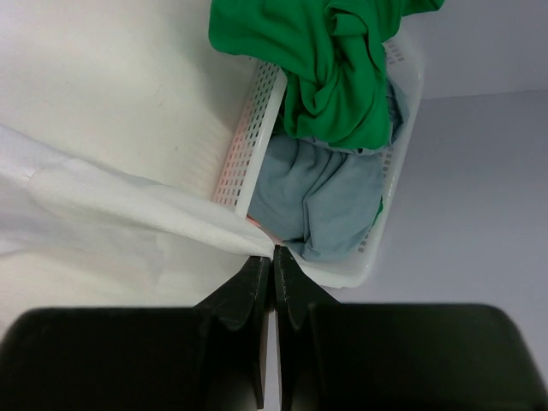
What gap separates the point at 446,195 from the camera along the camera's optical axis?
1.521ft

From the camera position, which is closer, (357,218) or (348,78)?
(348,78)

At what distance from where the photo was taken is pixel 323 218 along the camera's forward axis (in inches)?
15.76

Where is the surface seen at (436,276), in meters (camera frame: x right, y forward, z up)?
(0.210, 0.426, -0.091)

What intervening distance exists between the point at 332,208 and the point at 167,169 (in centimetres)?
19.4

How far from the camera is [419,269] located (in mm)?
442

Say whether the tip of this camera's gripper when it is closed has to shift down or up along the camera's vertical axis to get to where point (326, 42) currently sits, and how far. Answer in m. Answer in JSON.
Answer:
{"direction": "up", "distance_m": 0.151}

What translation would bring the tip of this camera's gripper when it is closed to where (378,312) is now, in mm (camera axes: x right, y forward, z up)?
(10, -116, 10)

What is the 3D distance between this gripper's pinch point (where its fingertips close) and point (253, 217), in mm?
252

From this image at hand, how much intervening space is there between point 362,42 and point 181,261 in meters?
0.271

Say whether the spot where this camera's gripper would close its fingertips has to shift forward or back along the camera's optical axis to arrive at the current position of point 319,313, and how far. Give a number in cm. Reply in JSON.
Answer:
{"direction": "back", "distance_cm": 11.6}

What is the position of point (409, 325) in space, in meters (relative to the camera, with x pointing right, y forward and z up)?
(0.013, 0.032, -0.012)

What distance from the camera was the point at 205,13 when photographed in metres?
0.366

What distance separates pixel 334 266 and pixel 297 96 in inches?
9.46

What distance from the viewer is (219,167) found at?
15.97 inches

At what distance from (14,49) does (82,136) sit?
8.0cm

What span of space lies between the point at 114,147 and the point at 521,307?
0.454 meters

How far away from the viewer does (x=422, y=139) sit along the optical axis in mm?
527

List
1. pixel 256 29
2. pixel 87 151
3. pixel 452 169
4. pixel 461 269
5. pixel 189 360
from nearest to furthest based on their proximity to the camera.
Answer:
pixel 189 360, pixel 256 29, pixel 87 151, pixel 461 269, pixel 452 169

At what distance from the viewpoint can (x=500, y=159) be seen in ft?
1.440

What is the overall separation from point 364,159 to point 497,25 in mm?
219

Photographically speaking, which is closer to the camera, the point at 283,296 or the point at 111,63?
the point at 283,296

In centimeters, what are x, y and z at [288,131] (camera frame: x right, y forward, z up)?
(1.8, 33.0, 7.1)

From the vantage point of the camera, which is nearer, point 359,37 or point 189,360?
point 189,360

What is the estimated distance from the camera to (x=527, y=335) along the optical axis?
34.6 cm

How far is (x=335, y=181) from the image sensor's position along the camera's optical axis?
1.302ft

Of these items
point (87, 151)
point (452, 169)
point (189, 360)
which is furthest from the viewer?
point (452, 169)
